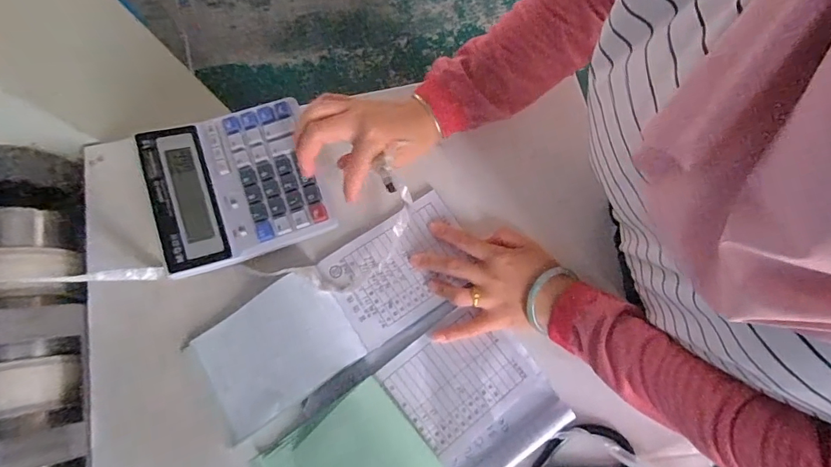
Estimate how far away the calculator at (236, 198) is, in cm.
43.0
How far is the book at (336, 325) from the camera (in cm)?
41.7
